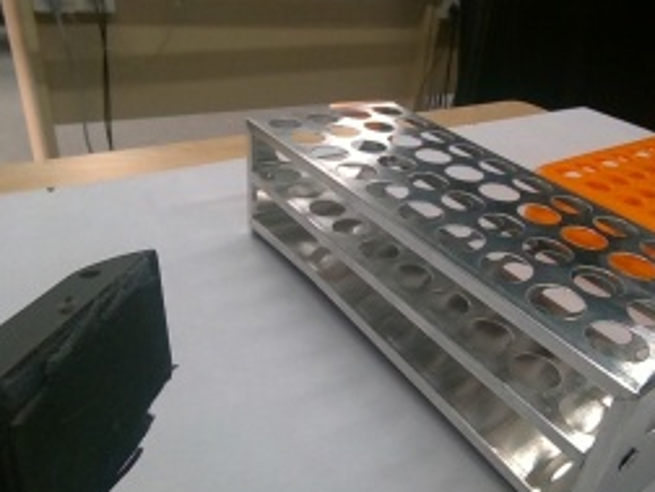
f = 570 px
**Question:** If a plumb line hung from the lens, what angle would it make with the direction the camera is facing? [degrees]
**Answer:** 60

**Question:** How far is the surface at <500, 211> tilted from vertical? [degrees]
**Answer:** 87

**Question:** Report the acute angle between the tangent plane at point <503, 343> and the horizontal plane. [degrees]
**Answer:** 49

